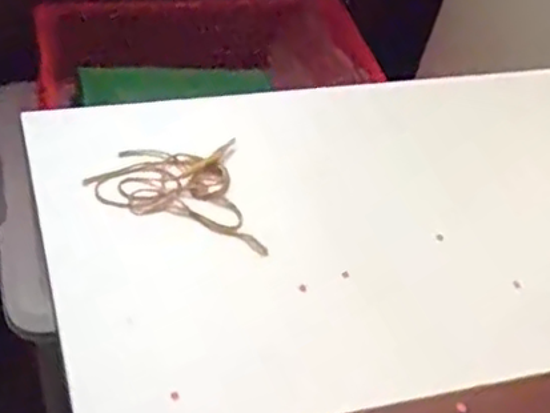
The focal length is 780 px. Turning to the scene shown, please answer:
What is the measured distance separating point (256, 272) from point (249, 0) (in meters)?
0.671

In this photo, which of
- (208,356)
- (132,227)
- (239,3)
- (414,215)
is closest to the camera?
(208,356)

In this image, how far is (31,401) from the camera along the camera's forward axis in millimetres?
903

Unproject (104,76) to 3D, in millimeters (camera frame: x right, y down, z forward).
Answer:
(-231, -176, 1036)

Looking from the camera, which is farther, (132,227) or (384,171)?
(384,171)

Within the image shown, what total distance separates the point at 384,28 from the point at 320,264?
0.890m

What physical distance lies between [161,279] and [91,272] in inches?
1.81

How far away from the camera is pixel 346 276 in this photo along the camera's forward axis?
544 millimetres

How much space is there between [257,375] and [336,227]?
0.444 feet

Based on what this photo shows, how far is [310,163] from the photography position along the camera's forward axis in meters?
0.597

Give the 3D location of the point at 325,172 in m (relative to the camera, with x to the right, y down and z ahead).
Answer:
(0.036, -0.026, 0.593)

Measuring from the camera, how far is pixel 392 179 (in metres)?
0.600

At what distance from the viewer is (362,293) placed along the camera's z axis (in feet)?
1.766

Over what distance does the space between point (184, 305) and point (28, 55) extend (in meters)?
0.617

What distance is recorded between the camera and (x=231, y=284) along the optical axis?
1.702 ft

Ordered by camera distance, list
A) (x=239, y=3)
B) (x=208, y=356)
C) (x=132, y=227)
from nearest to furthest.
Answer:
(x=208, y=356) < (x=132, y=227) < (x=239, y=3)

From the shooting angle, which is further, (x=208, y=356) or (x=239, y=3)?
(x=239, y=3)

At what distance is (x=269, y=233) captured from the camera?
554mm

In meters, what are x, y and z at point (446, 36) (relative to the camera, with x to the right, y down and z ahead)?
(0.253, -0.254, 1.188)

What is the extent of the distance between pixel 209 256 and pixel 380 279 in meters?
0.116

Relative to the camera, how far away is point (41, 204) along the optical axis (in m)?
0.534

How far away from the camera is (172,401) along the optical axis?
0.451 m

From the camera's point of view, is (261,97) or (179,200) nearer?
(179,200)
